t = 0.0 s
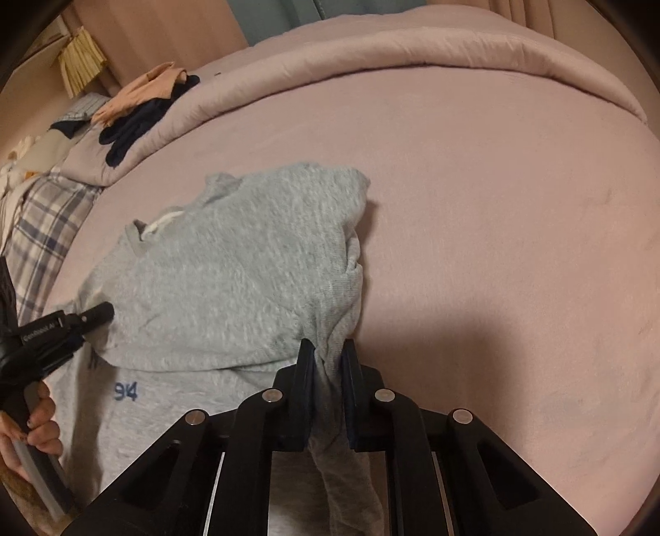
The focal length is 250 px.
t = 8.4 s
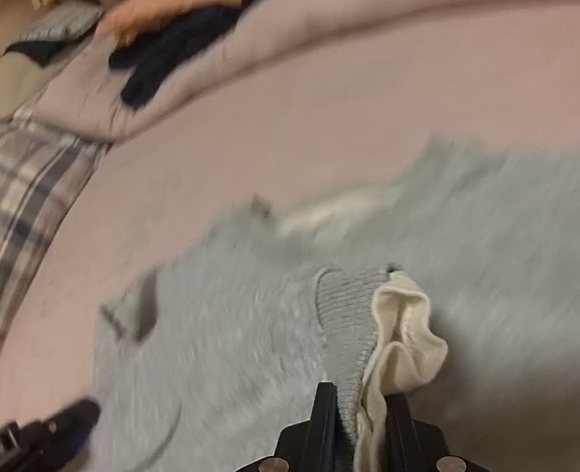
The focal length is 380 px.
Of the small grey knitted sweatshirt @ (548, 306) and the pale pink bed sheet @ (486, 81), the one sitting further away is the pale pink bed sheet.
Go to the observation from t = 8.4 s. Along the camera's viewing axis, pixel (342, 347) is 107 mm out.
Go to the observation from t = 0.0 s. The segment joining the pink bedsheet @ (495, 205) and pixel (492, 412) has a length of 109 mm.
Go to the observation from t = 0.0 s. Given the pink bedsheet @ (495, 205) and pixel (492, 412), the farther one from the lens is the pink bedsheet @ (495, 205).
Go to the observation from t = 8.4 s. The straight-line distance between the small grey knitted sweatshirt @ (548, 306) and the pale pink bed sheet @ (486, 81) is 188 mm.
